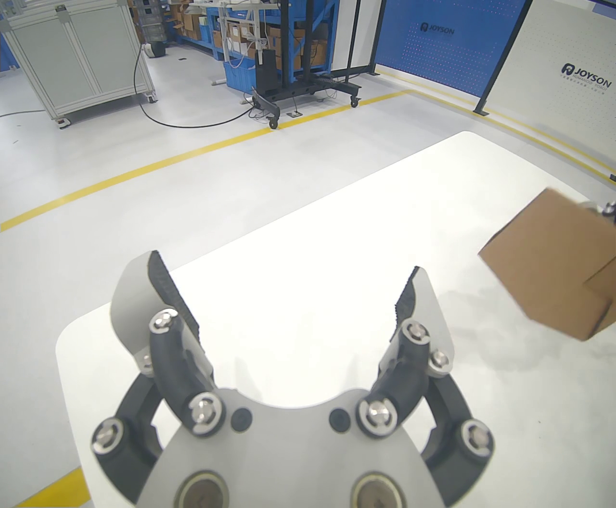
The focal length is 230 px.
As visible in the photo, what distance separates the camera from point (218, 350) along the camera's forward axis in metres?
0.252

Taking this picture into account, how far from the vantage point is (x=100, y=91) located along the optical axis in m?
1.964

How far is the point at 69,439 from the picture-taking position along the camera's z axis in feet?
2.100

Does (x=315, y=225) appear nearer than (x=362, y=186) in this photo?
Yes

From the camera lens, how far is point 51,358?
77.6 cm

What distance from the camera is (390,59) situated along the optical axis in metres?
2.831

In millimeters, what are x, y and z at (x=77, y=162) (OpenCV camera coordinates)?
(-1562, -691, 1554)

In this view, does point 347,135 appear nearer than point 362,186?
No

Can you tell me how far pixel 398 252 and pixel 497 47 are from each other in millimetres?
3120

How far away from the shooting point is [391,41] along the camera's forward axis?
268.7cm

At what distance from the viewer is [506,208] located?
1.428 feet

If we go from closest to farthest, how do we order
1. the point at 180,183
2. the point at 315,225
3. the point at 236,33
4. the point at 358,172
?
the point at 315,225 < the point at 180,183 < the point at 358,172 < the point at 236,33

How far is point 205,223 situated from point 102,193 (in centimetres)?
73.9

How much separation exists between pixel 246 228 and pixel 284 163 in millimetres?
664

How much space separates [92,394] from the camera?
0.710ft

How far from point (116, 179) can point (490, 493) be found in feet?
6.478

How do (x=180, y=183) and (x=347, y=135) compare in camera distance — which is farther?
(x=347, y=135)

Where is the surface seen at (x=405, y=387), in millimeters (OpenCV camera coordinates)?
(33, 38, 66)

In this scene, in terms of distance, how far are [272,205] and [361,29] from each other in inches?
112.71

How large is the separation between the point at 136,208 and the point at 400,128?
7.165 ft

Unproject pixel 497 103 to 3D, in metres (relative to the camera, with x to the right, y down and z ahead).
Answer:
(2.128, -1.625, 2.217)

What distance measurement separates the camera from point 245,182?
1449 mm

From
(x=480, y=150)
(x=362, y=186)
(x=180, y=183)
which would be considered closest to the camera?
(x=362, y=186)
